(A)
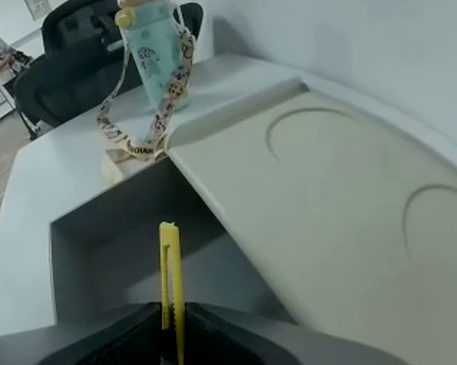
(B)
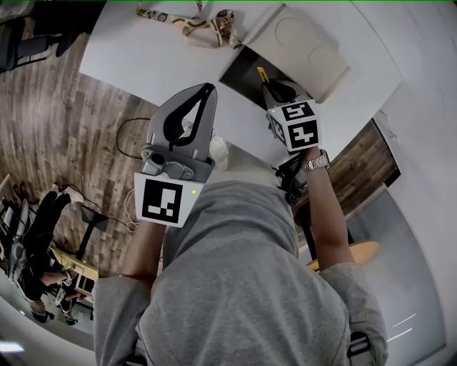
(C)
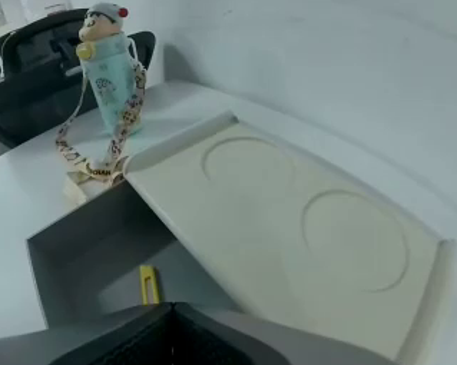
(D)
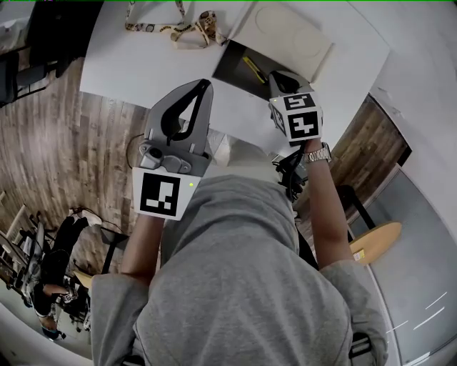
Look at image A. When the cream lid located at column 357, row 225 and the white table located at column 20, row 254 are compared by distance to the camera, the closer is the cream lid.
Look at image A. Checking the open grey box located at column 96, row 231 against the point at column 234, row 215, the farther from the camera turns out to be the open grey box located at column 96, row 231.
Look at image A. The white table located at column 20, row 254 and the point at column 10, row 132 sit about four hundred eighty-two centimetres from each other.
